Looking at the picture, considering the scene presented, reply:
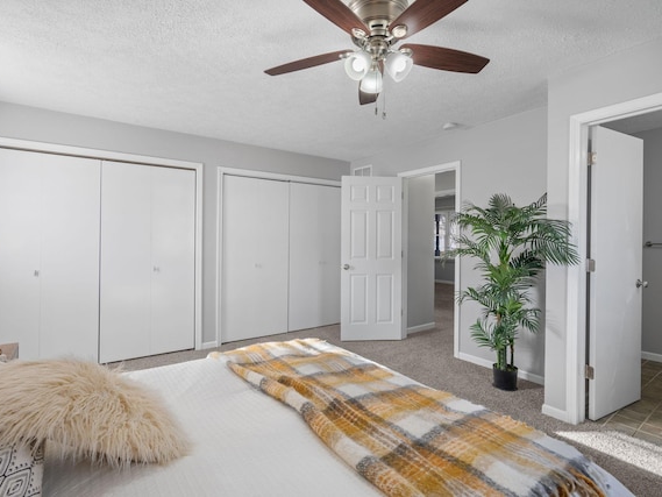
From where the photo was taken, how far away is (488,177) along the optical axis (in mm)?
3513

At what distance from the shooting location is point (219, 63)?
90.0 inches

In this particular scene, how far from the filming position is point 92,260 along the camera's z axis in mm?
3275

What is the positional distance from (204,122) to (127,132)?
30.8 inches

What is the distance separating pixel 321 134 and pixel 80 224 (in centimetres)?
255

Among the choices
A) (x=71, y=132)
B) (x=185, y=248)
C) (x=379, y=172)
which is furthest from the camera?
(x=379, y=172)

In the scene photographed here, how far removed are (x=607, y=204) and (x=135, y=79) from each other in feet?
11.4

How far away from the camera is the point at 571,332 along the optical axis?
2.43m

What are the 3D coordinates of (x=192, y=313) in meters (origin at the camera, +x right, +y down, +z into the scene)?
(-1.54, 0.72, 3.84)

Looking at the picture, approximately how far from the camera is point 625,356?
2670 mm

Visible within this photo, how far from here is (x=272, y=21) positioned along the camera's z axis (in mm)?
1866

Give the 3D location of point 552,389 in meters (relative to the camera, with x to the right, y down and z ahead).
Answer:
(1.56, 1.00, 2.54)

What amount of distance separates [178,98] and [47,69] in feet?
2.81

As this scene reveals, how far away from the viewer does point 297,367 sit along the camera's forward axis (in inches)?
65.6

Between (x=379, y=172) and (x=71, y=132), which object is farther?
(x=379, y=172)

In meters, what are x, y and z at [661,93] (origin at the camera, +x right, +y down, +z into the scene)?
(1.90, -0.89, 2.09)

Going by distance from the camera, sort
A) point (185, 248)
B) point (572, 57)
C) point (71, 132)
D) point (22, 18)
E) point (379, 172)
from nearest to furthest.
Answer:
point (22, 18), point (572, 57), point (71, 132), point (185, 248), point (379, 172)

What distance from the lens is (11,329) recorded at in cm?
294

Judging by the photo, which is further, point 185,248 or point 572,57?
point 185,248

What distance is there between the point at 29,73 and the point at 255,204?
2350 mm

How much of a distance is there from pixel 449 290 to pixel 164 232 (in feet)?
22.4

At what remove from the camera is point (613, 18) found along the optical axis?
1.89m

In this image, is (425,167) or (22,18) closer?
(22,18)
